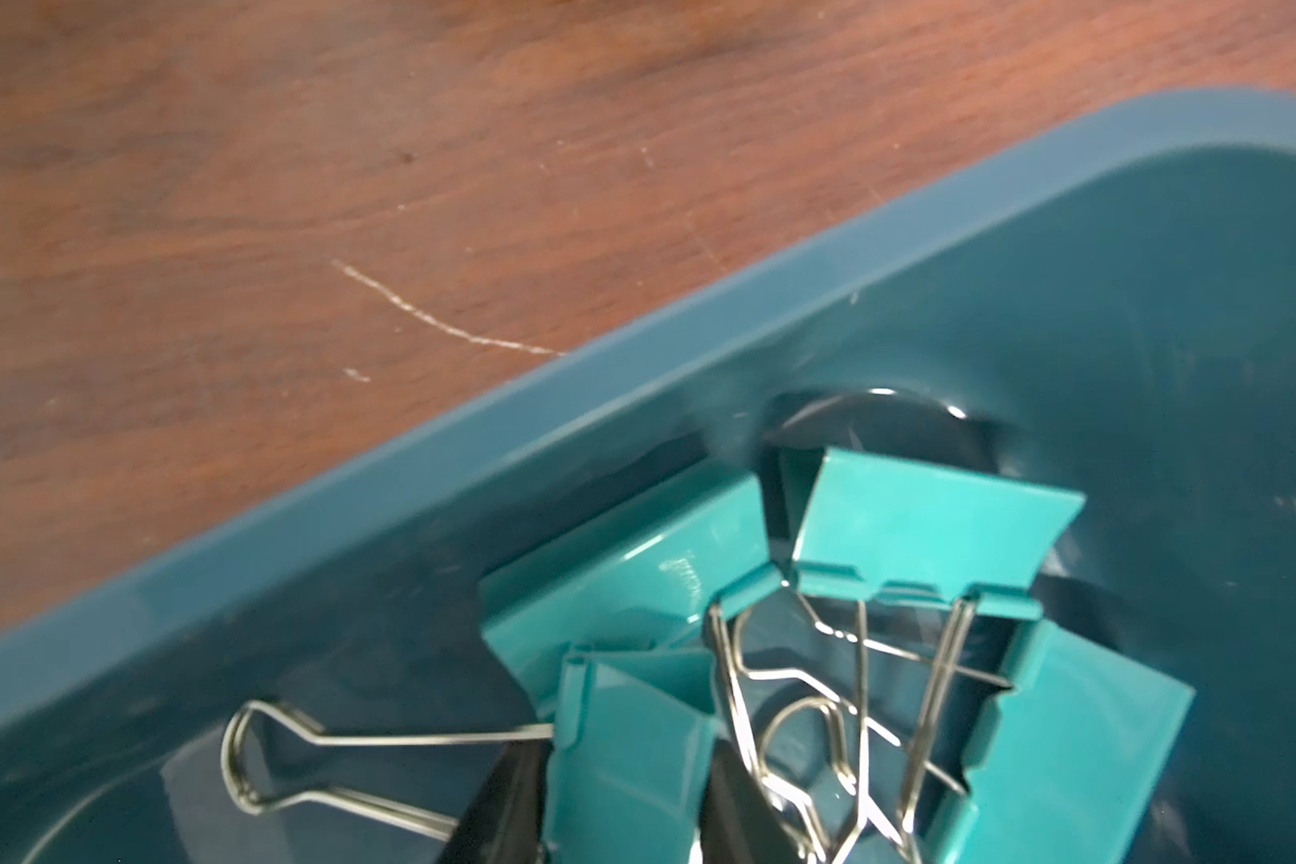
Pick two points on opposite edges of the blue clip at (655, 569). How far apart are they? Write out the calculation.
True span ≈ 5.0 cm
Edge pixels: (497, 657), (762, 511)
Span in the image = √((762 - 497)² + (657 - 511)²) = 303 px
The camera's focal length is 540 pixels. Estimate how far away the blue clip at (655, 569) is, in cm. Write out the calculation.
Depth = focal length · true span / span in the image = 540 · 5.0 / 303 = 8.9 cm
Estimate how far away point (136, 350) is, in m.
0.096
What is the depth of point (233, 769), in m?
0.093
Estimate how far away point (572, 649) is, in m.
0.090
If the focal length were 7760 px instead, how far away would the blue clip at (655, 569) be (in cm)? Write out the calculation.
Depth = focal length · true span / span in the image = 7760 · 5.0 / 303 = 128.1 cm
